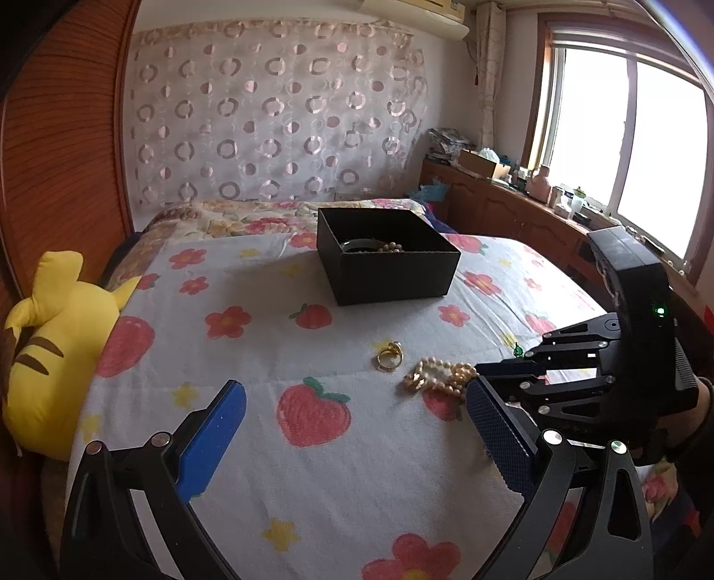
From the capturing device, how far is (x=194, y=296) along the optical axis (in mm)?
252

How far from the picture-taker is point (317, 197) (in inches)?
80.37

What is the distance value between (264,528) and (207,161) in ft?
6.925

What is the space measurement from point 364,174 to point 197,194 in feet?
4.295

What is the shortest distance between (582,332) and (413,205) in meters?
1.344

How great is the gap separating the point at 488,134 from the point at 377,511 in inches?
94.81

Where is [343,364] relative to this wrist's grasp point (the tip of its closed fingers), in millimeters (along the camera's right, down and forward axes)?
(-10, 12, 78)

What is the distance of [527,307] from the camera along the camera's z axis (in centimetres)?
30.6

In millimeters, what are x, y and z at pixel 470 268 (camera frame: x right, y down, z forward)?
(161, -50, 365)

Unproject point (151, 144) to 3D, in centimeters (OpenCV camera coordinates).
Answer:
(-146.3, -113.2, 129.0)

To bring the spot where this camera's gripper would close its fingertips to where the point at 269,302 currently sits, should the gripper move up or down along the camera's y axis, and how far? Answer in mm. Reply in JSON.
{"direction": "up", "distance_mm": 36}

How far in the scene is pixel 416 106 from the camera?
1759 millimetres

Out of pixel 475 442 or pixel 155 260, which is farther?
pixel 155 260

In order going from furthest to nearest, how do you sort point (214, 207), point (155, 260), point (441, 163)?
point (441, 163), point (214, 207), point (155, 260)

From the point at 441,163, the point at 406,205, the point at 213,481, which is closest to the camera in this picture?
the point at 213,481

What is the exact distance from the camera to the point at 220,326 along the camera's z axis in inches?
8.78

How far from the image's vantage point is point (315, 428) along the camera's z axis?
0.161m

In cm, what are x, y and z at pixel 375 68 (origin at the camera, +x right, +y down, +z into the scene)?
(13.7, -175.3, 148.9)

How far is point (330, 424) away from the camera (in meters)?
0.165

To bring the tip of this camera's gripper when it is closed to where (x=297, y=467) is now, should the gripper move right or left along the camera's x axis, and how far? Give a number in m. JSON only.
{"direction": "left", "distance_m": 0.034}

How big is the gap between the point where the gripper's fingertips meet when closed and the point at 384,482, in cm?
7.2

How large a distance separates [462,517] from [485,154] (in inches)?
79.87

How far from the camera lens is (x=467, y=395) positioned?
0.356 feet

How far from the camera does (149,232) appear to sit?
2.884 ft

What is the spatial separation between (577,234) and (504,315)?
48.95 inches

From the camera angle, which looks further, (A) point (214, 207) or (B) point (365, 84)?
(B) point (365, 84)

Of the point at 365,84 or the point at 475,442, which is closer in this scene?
the point at 475,442
